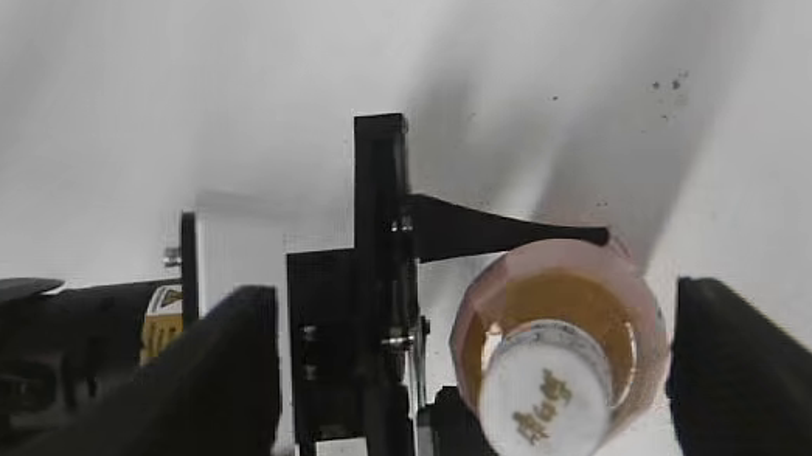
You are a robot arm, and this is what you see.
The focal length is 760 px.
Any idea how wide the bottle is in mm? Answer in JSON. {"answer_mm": 60}
